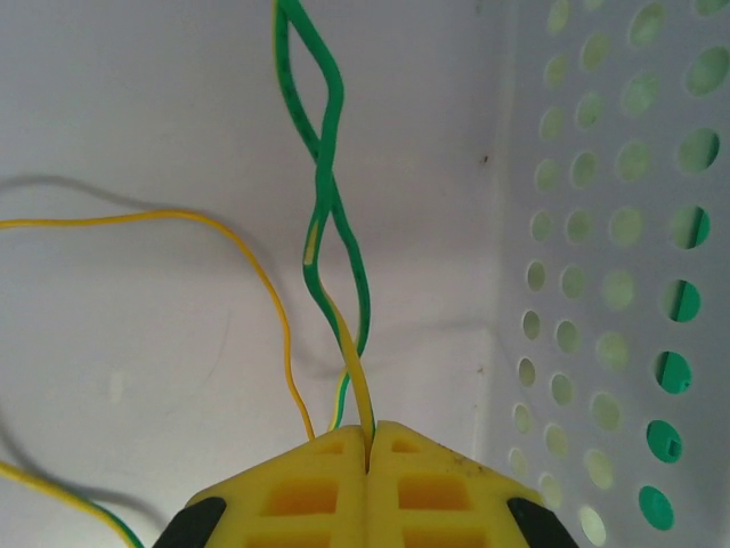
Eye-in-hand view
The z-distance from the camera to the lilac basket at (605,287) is 9.7 centimeters.
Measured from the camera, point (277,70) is 12.8 centimeters away.
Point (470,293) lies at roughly 14.8 centimeters from the camera.
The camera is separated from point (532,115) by 13.5 centimeters.
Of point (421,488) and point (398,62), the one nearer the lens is point (421,488).
